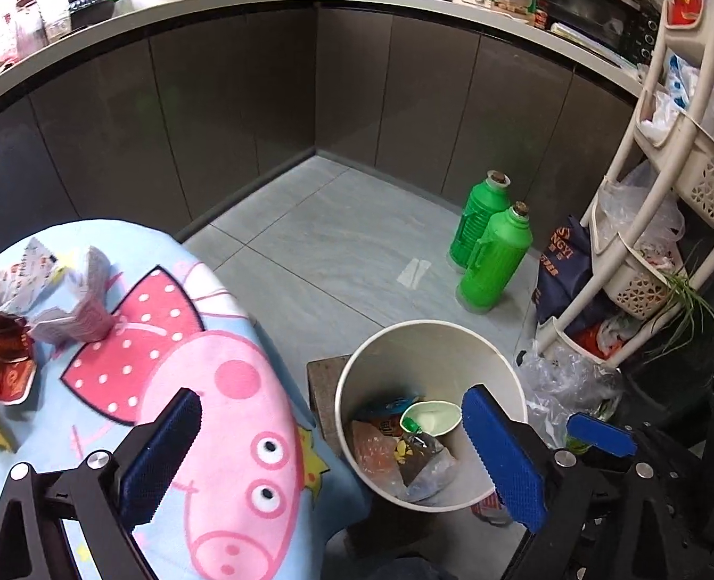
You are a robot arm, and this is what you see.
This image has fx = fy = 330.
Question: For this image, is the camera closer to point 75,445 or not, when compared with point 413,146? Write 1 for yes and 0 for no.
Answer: 1

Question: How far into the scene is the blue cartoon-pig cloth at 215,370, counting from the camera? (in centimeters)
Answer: 18.8 cm

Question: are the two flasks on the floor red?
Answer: no, they're green

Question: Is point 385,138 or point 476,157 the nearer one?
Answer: point 476,157

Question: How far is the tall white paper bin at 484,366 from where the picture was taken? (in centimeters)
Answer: 34.6 cm

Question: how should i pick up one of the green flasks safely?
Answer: keep it upright and grip it firmly

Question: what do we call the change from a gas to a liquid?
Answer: condensation

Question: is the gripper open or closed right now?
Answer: it's open

